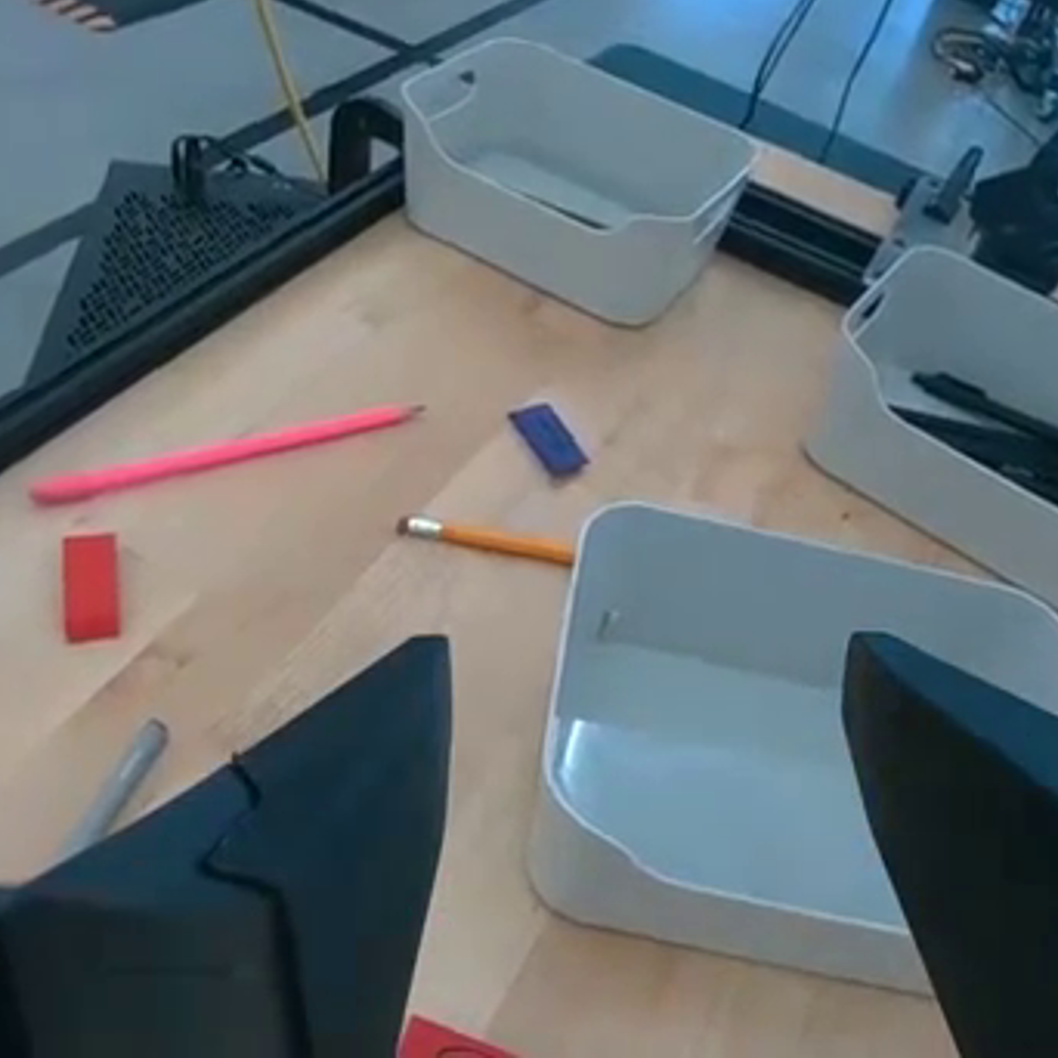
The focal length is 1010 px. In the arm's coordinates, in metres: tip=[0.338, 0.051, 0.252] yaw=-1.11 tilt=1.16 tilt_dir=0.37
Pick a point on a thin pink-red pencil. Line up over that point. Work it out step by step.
Thin pink-red pencil: pixel (69, 487)
Spot straight below the gripper: below the picture
Offset right in the picture ≈ -0.178 m
Offset up in the picture ≈ 0.253 m
Picture right, in the arm's axes = (cos(yaw), sin(yaw)) = (cos(-1.11), sin(-1.11)) = (0.445, -0.896)
Picture up, in the arm's axes = (-sin(yaw), cos(yaw)) = (0.896, 0.445)
Move = offset right * picture right + offset up * picture up = -0.178 * (0.445, -0.896) + 0.253 * (0.896, 0.445) = (0.147, 0.272) m
Goal = tip + move = (0.338, 0.051) + (0.147, 0.272) = (0.485, 0.323) m
Length of the move = sqrt(0.147^2 + 0.272^2) = 0.309 m
Lined up already (within 0.02 m)? 0.309 >= 0.02, so no
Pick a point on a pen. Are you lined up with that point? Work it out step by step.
Pen: pixel (125, 781)
Spot straight below the gripper: below the picture
Offset right in the picture ≈ -0.115 m
Offset up in the picture ≈ 0.122 m
Picture right, in the arm's axes = (cos(yaw), sin(yaw)) = (cos(-1.11), sin(-1.11)) = (0.445, -0.896)
Picture up, in the arm's axes = (-sin(yaw), cos(yaw)) = (0.896, 0.445)
Move = offset right * picture right + offset up * picture up = -0.115 * (0.445, -0.896) + 0.122 * (0.896, 0.445) = (0.058, 0.157) m
Goal = tip + move = (0.338, 0.051) + (0.058, 0.157) = (0.396, 0.208) m
Length of the move = sqrt(0.058^2 + 0.157^2) = 0.167 m
Lined up (within 0.02 m)? 0.167 >= 0.02, so no
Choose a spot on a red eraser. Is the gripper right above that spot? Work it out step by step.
Red eraser: pixel (91, 573)
Spot straight below the gripper: below the picture
Offset right in the picture ≈ -0.154 m
Offset up in the picture ≈ 0.207 m
Picture right, in the arm's axes = (cos(yaw), sin(yaw)) = (cos(-1.11), sin(-1.11)) = (0.445, -0.896)
Picture up, in the arm's axes = (-sin(yaw), cos(yaw)) = (0.896, 0.445)
Move = offset right * picture right + offset up * picture up = -0.154 * (0.445, -0.896) + 0.207 * (0.896, 0.445) = (0.117, 0.230) m
Goal = tip + move = (0.338, 0.051) + (0.117, 0.230) = (0.455, 0.281) m
Length of the move = sqrt(0.117^2 + 0.230^2) = 0.258 m
Lined up (within 0.02 m)? 0.258 >= 0.02, so no
